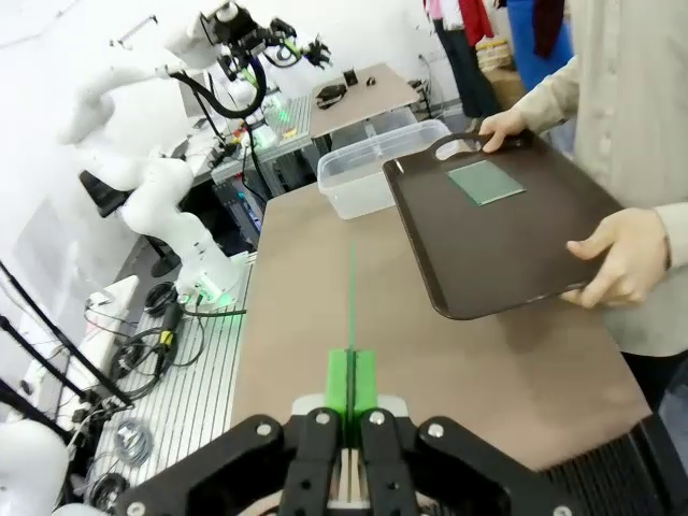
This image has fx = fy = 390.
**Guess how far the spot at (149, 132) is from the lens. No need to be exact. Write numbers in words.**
three hundred thirteen centimetres

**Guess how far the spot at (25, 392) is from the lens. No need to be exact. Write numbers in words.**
one hundred one centimetres

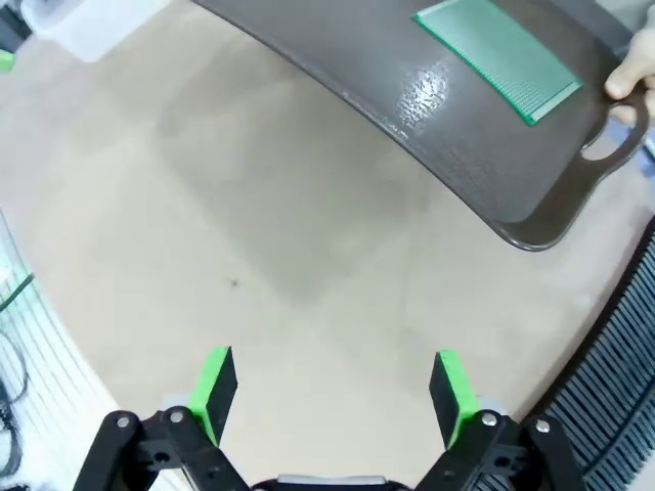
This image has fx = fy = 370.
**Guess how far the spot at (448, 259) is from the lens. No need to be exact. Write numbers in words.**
thirty-one centimetres

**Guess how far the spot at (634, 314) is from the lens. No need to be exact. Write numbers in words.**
twenty-seven centimetres

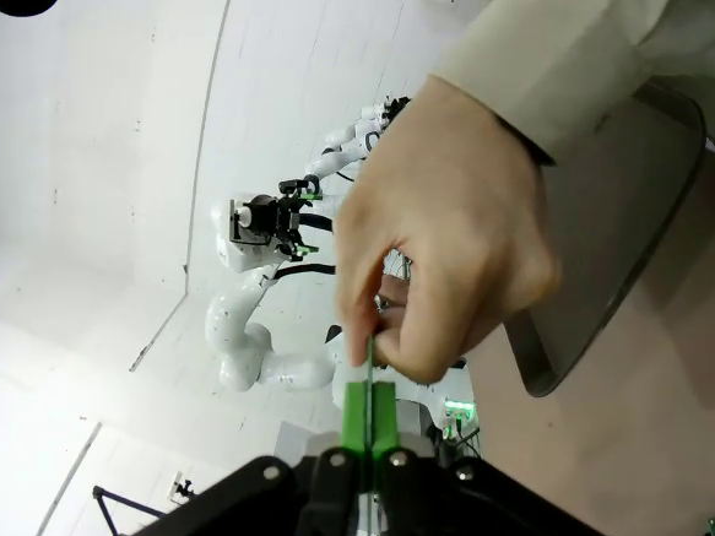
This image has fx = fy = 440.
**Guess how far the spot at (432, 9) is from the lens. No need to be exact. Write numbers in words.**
two hundred seventy-three centimetres

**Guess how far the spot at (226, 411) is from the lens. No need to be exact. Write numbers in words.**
three hundred twenty centimetres

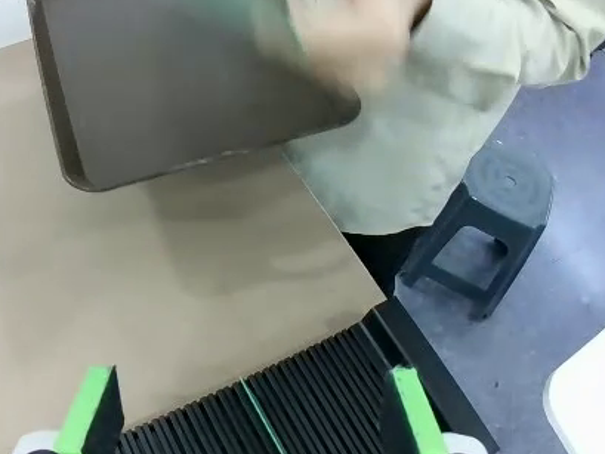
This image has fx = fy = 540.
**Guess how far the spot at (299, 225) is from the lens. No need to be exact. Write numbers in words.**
fifty-nine centimetres

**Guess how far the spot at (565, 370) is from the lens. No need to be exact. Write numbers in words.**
fifty-four centimetres

